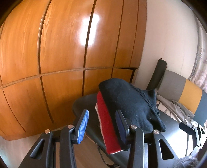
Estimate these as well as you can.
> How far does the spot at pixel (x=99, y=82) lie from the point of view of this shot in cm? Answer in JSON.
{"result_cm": 88.0}
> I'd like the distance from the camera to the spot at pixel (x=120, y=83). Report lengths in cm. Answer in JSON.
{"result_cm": 28.2}
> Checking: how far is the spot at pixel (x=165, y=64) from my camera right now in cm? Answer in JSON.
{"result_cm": 90.7}
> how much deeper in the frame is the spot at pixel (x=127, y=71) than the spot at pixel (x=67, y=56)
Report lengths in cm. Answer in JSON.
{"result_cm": 56.4}
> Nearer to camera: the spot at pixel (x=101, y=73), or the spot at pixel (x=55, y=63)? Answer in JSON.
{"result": "spot at pixel (x=55, y=63)"}
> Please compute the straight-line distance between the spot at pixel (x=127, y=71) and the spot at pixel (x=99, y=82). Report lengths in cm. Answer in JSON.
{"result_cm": 49.9}
